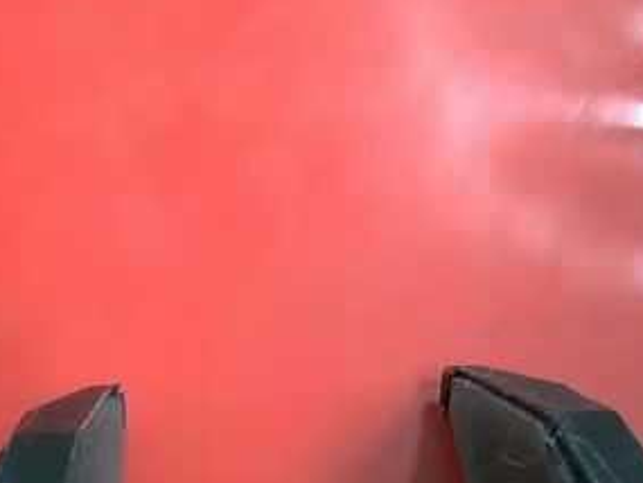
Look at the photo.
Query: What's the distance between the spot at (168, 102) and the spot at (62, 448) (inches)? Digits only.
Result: 2.8
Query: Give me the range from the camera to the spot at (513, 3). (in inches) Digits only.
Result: 6.0
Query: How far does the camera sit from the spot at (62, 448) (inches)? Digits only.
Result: 3.0
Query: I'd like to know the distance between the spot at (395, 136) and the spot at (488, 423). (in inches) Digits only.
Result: 2.1
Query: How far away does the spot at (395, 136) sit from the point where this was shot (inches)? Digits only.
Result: 5.4
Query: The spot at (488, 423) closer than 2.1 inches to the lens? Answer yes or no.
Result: No
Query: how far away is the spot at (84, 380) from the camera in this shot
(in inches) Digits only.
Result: 4.4
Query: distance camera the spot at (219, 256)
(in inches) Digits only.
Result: 4.8
